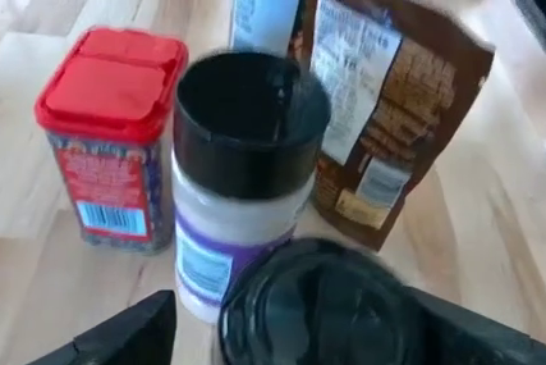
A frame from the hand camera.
the black lid at column 322, row 336 z-depth: 3.3 inches
